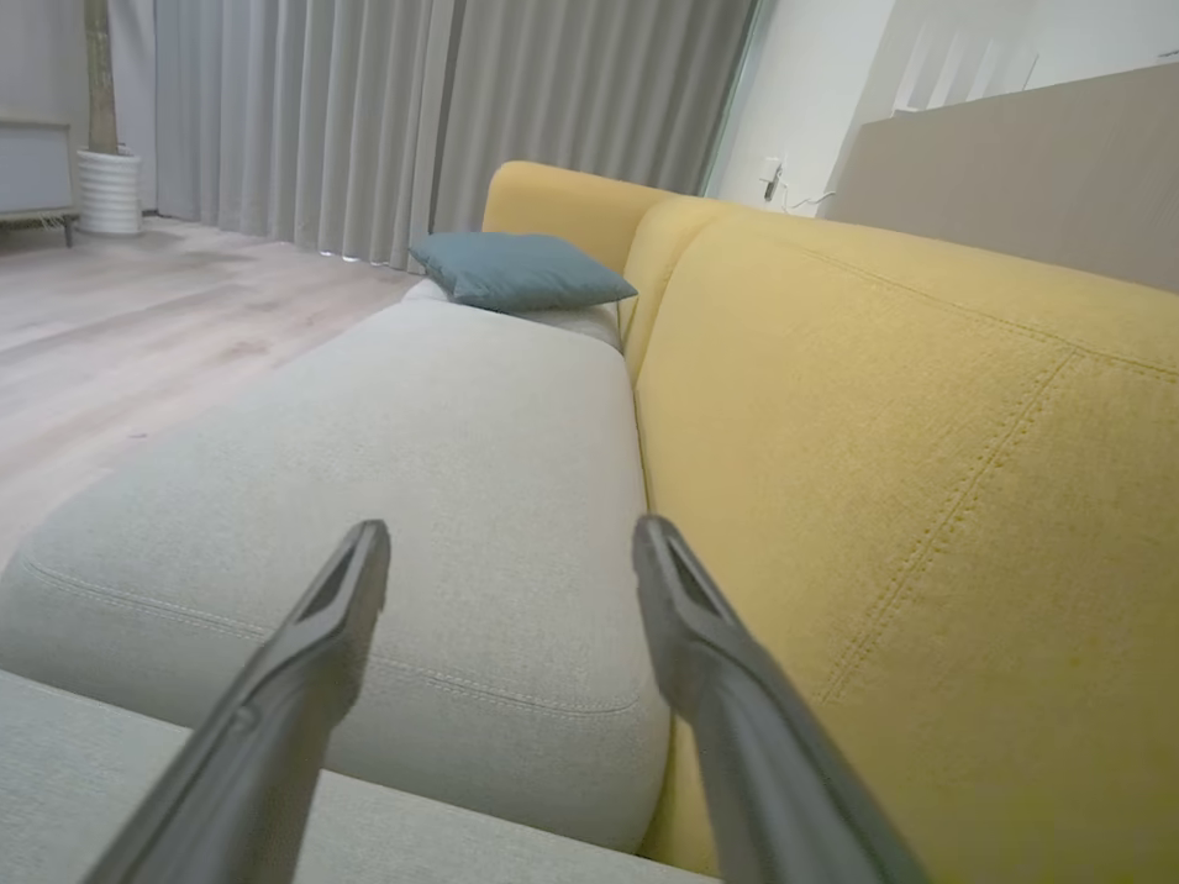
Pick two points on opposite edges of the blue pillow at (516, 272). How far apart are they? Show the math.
Actual size ≈ 45.9 cm
Edge pixels: (429, 272), (614, 272)
Size in the image = 614 − 429 = 185 px
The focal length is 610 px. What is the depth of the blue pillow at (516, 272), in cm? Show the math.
Depth = focal length × actual size ÷ size in the image = 610 × 45.9 ÷ 185 = 151.3 cm
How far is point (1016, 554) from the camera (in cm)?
27.5
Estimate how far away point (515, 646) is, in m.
0.460
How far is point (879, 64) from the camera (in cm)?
122.2
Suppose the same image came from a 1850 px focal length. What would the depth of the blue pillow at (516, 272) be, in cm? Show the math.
Depth = focal length × actual size ÷ size in the image = 1850 × 45.9 ÷ 185 = 459.0 cm
